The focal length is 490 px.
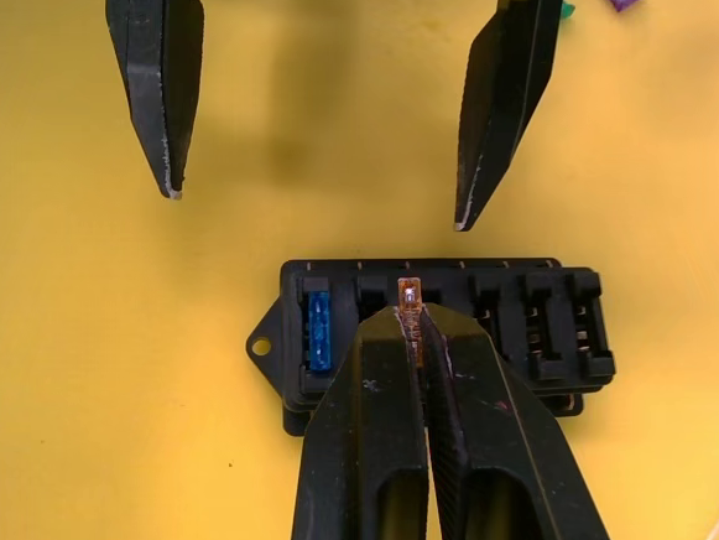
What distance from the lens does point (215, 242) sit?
15.2cm

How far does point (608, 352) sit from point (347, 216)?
88mm

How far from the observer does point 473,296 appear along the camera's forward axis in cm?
13.3

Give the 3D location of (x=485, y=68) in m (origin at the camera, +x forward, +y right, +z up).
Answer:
(0.120, 0.031, 0.049)

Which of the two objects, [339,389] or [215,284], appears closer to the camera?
[339,389]

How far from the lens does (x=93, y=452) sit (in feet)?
0.43

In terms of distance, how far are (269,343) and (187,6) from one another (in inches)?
3.47

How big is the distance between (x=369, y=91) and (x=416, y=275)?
0.08 m

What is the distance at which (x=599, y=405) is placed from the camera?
6.22 inches

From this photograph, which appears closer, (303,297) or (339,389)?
(339,389)

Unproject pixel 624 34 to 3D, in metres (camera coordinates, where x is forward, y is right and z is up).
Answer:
(0.203, 0.111, 0.099)

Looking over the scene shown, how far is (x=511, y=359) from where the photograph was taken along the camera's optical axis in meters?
0.13

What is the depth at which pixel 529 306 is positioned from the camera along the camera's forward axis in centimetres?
13.7

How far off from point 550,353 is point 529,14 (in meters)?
0.09

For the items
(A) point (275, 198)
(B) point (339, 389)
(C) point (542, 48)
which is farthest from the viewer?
(A) point (275, 198)

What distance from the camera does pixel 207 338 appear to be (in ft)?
0.47

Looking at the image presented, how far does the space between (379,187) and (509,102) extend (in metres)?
0.06

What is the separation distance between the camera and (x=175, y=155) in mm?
117

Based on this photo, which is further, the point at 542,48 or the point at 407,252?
the point at 407,252

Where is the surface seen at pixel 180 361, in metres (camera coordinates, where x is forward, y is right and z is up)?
(0.142, -0.052, -0.026)

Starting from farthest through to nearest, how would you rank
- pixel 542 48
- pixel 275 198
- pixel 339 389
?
pixel 275 198 → pixel 542 48 → pixel 339 389

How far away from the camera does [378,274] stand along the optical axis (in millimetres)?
132

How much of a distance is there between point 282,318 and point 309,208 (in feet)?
0.15
